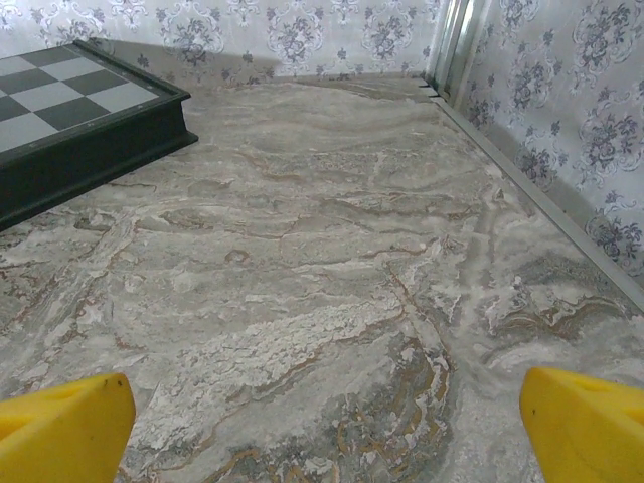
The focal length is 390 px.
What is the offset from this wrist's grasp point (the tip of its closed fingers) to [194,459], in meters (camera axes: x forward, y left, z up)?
(0.073, 0.056, -0.057)

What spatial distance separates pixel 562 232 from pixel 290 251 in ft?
0.66

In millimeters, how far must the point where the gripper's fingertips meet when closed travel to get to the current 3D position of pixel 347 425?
101

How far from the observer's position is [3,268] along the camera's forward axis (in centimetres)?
23.4

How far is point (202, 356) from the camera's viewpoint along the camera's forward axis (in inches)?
7.91

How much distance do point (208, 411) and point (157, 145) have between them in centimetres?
22.8

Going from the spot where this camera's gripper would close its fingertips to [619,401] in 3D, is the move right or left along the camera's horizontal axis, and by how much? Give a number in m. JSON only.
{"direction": "right", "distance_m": 0.054}

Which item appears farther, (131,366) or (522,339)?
(522,339)

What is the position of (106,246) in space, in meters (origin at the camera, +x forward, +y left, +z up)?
(0.252, 0.140, -0.003)

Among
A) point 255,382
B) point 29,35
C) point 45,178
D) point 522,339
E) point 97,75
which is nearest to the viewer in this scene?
point 255,382

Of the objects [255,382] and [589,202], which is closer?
[255,382]

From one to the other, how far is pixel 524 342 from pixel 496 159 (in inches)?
7.81

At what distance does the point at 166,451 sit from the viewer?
6.61 inches

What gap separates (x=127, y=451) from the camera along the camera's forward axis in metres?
0.17

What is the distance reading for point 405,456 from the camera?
17.2 centimetres

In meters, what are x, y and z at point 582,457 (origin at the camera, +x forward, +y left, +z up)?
(0.074, -0.049, -0.041)

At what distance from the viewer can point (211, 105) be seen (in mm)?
399

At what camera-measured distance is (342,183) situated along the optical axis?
1.033 feet

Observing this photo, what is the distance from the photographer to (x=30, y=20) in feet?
1.27

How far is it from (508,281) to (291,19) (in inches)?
14.75

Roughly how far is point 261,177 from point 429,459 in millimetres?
227

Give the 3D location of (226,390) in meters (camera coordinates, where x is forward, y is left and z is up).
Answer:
(0.189, 0.046, -0.072)

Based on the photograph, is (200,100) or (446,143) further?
(200,100)

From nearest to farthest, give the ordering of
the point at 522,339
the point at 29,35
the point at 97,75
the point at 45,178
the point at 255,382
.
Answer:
the point at 255,382, the point at 522,339, the point at 45,178, the point at 97,75, the point at 29,35

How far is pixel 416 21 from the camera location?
0.48 metres

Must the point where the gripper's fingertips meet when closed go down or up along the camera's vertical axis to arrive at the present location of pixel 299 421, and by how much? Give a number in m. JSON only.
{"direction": "down", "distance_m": 0.047}

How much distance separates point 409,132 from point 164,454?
331 millimetres
